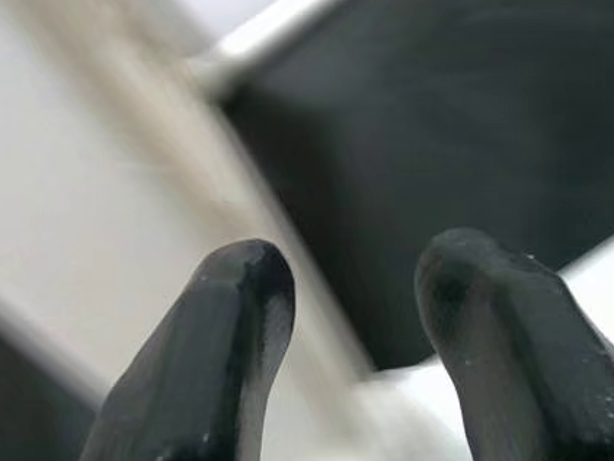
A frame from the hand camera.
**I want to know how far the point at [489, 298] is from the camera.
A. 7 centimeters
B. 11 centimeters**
A

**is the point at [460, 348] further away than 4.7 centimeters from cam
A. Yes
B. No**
A

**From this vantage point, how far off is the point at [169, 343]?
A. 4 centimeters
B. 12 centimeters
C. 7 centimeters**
C

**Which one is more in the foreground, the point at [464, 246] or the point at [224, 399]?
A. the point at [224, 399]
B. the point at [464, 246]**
A

